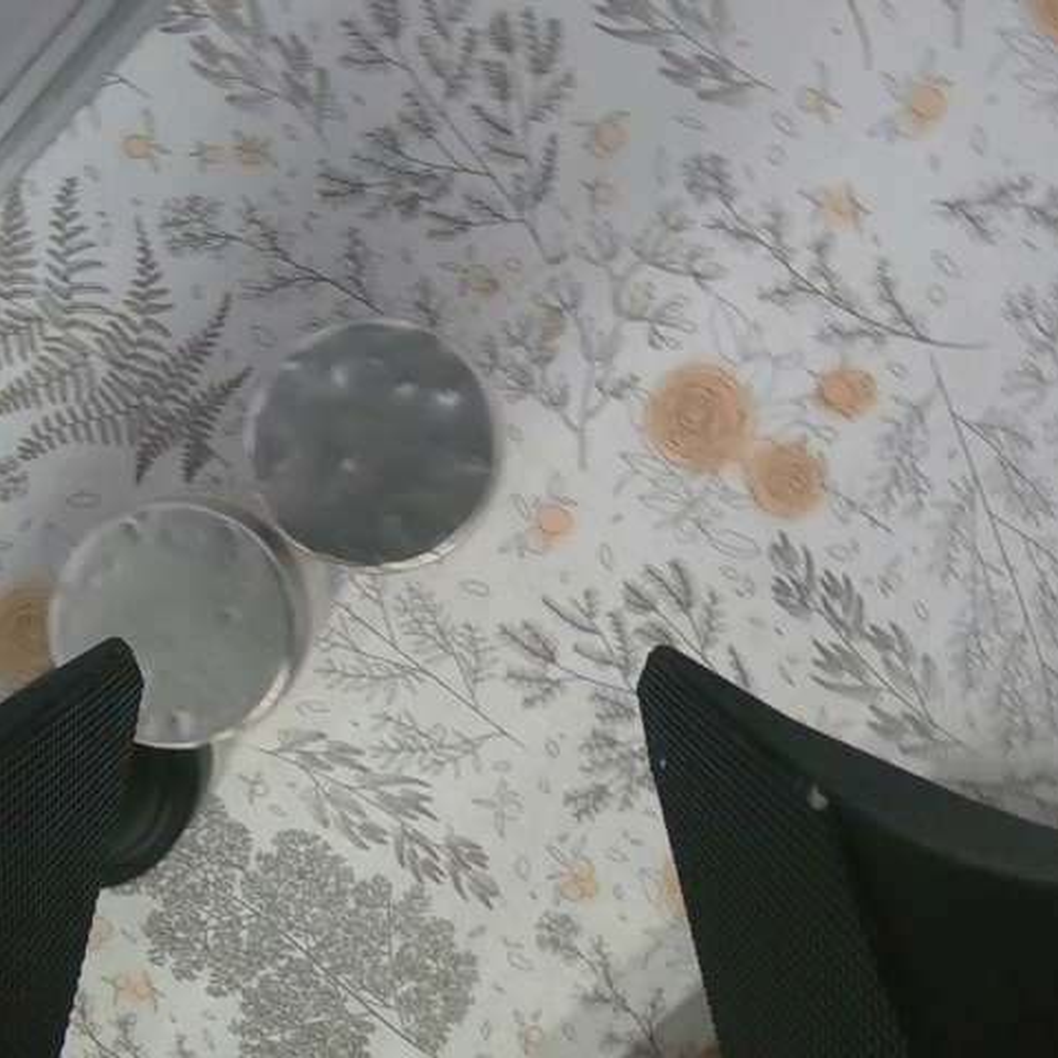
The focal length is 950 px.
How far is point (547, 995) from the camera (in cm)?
37.5
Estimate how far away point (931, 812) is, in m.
0.084
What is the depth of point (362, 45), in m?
0.343
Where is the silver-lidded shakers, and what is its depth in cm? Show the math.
Pixel: (375, 439)
Edge pixels: (335, 329), (414, 566)
Apparent span = √((414 − 335)² + (566 − 329)²) = 250 px
True span ≈ 5.4 cm
Depth = focal length × true span / apparent span = 950 × 5.4 / 250 = 20.5 cm
